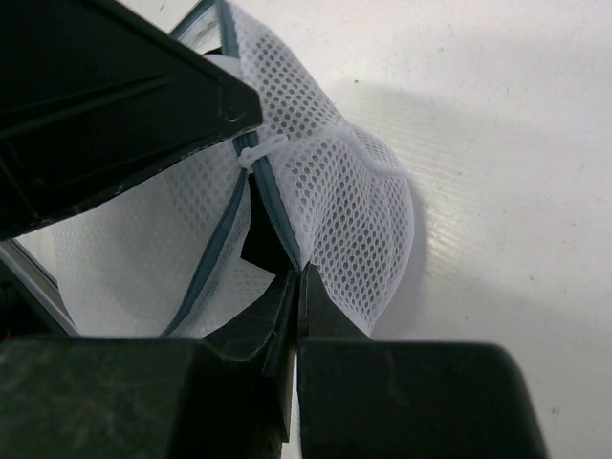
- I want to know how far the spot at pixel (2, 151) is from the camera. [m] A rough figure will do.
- 0.09 m
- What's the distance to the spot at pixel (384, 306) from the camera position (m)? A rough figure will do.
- 0.20 m
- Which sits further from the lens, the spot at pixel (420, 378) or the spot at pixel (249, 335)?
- the spot at pixel (249, 335)
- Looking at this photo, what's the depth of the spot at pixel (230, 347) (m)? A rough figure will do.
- 0.07 m
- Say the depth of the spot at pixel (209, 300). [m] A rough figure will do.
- 0.15 m
